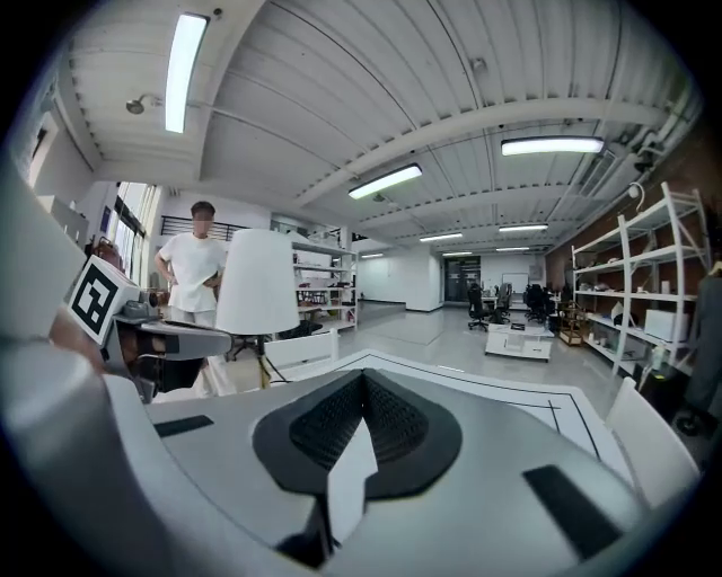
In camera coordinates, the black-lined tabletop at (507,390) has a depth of thirty-four centimetres.
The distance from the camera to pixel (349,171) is two hundred twenty-four centimetres.
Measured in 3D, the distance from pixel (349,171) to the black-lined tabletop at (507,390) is two hundred eighty-three centimetres.
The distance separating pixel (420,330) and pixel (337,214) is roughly three hundred fifty-two centimetres.
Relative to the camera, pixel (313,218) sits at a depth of three hundred sixty centimetres.
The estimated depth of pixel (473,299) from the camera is three hundred seventy-seven centimetres.
